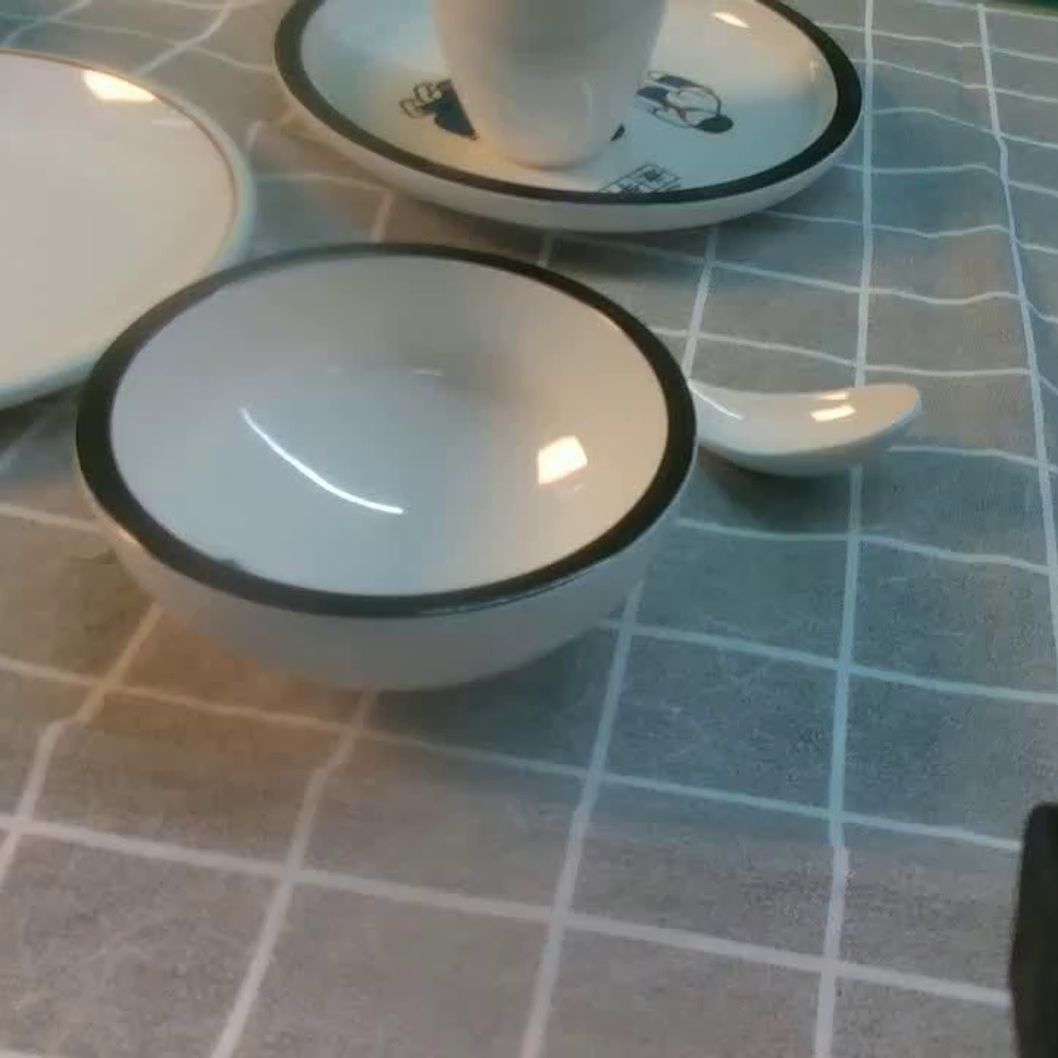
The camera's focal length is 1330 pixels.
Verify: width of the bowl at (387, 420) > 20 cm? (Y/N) N.
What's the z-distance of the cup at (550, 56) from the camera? 388 mm.
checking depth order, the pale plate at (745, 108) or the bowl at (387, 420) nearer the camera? The bowl.
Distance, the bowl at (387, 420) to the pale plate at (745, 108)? 227 mm.
